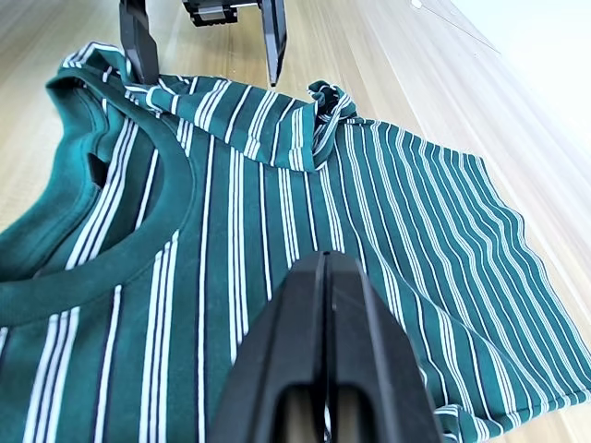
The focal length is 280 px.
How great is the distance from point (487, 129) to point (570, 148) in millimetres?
291

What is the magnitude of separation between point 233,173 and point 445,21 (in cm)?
93.0

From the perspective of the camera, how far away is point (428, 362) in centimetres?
18.8

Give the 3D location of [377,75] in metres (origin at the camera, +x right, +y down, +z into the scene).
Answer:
(0.111, -0.241, 0.416)

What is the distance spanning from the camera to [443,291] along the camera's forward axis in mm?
235

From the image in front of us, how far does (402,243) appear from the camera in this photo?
24.5 centimetres

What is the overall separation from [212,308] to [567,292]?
38.1 cm

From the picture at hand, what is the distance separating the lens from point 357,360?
0.198 feet

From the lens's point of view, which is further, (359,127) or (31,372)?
(359,127)

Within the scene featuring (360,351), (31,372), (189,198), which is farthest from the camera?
(189,198)

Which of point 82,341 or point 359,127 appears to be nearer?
point 82,341

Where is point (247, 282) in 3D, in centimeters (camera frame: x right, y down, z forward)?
(-3.3, 2.7, 16.7)

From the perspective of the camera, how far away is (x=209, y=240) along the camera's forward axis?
0.562 ft

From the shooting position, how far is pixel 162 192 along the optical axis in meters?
0.175

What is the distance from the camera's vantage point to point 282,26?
225mm

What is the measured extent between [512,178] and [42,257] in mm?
530

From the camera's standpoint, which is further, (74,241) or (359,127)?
(359,127)

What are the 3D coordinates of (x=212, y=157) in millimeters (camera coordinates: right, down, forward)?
(-66, -59, 207)

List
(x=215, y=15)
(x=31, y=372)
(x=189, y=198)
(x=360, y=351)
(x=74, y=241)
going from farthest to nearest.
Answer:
(x=215, y=15) > (x=189, y=198) > (x=74, y=241) > (x=31, y=372) > (x=360, y=351)

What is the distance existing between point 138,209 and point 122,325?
0.221 feet

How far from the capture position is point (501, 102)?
0.583m

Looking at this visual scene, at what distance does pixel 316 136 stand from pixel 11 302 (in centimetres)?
23.2

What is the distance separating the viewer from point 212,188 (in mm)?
192
